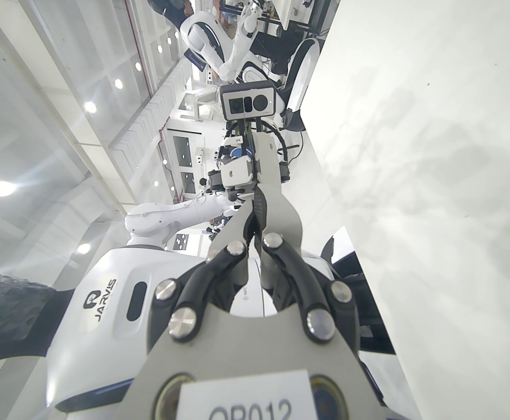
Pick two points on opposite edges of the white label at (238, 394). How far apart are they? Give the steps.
True size ~ 3.3 cm
Edges: (179, 394), (312, 394)
Size in pixels = 312 - 179 = 133 px
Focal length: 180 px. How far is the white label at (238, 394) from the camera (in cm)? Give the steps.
Depth = focal length * true size / size in pixels = 180 * 3.3 / 133 = 4.5 cm
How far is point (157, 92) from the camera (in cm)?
488.6
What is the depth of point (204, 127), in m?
5.357
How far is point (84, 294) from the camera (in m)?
0.350
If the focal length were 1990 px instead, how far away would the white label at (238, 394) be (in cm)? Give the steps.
Depth = focal length * true size / size in pixels = 1990 * 3.3 / 133 = 49.4 cm
